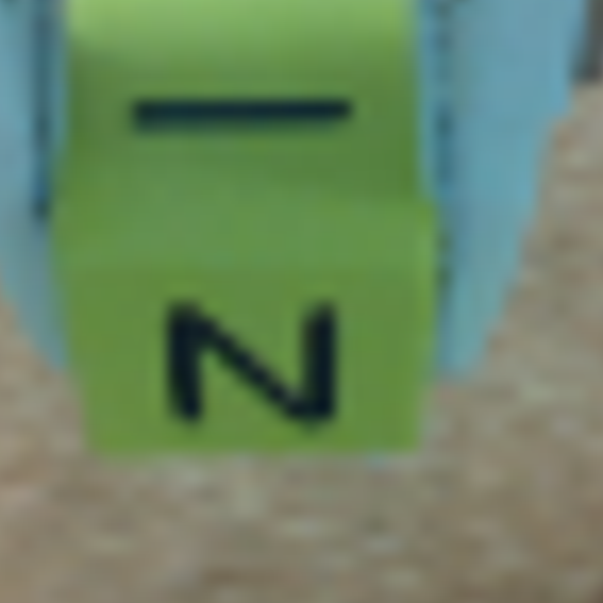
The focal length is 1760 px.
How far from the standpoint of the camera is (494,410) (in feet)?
1.000

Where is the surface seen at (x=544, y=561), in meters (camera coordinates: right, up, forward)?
(0.039, -0.042, 0.287)

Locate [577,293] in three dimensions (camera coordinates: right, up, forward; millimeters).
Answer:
(50, 2, 320)

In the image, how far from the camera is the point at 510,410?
1.000 feet

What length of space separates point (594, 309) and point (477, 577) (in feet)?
0.193

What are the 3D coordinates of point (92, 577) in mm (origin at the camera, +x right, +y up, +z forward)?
(-34, -45, 286)

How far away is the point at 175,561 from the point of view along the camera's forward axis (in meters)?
0.287

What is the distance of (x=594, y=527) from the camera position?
291mm

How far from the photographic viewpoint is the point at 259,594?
28.4 cm

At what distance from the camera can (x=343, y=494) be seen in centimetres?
29.5

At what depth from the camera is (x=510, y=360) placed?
311mm

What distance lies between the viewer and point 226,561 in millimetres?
287

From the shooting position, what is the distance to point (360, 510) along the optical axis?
29.3 cm
